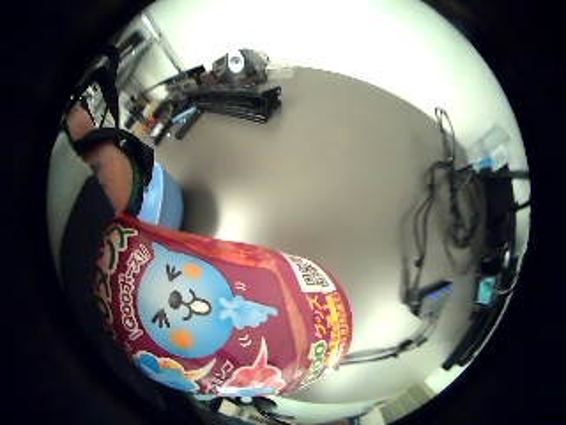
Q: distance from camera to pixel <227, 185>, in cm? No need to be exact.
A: about 20 centimeters
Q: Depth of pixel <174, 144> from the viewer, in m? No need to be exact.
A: about 0.25 meters
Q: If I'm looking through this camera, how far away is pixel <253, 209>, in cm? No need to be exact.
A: about 19 centimeters
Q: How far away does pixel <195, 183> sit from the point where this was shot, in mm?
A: about 210 millimeters
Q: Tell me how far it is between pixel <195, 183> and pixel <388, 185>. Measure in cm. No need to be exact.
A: about 33 centimeters
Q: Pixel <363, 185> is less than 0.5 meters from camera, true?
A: yep
